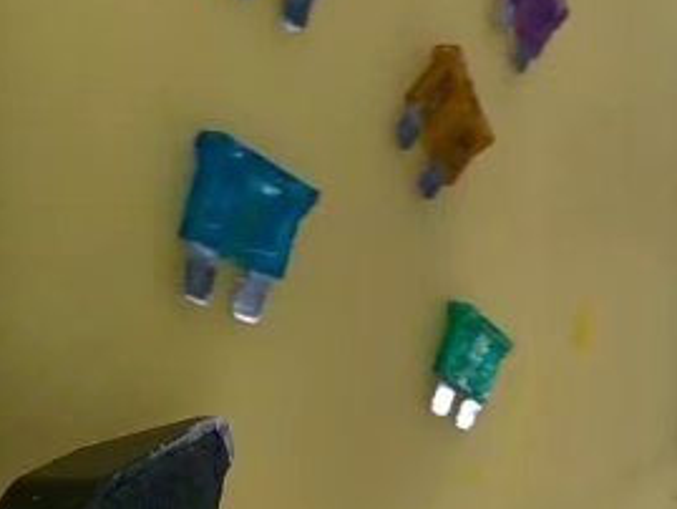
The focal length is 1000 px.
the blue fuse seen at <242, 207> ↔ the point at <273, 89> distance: 1.5 centimeters
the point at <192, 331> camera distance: 11.3 centimeters
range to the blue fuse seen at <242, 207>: 12.0 centimeters
